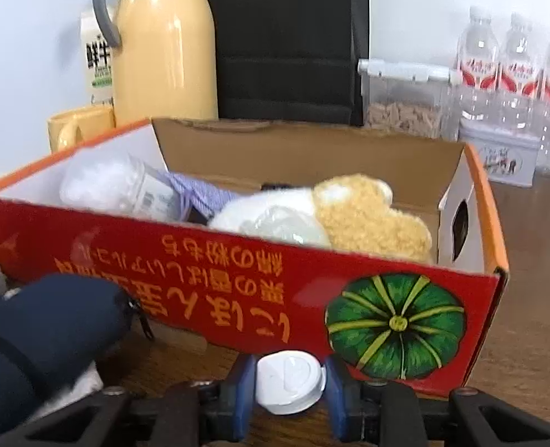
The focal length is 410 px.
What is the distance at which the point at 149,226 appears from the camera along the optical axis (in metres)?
0.184

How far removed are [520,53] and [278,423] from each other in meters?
0.567

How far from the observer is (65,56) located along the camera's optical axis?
80.9 cm

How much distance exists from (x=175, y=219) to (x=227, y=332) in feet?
0.371

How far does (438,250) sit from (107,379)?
0.239m

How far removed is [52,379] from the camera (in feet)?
0.441

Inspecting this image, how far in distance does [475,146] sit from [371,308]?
1.255 feet

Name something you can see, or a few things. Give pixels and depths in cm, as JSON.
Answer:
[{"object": "white round cap", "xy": [289, 381], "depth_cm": 11.6}]

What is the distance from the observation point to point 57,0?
2.491 ft

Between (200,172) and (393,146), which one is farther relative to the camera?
(200,172)

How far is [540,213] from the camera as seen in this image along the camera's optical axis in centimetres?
37.3

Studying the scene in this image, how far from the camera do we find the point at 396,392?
0.088m

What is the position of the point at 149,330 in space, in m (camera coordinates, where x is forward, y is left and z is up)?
(0.211, 0.068, -0.057)

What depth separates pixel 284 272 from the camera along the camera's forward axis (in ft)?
0.552

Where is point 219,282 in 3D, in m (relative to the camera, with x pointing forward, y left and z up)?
(0.184, 0.025, -0.026)

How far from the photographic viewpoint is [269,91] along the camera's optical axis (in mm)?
560

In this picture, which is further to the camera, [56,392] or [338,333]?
[338,333]

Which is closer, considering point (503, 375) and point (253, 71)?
point (503, 375)
